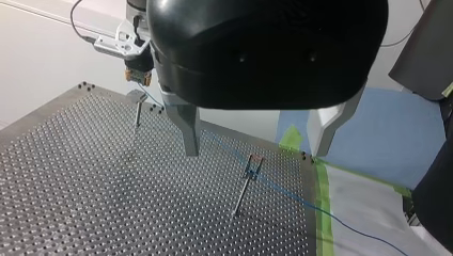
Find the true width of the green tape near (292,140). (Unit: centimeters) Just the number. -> 6.3
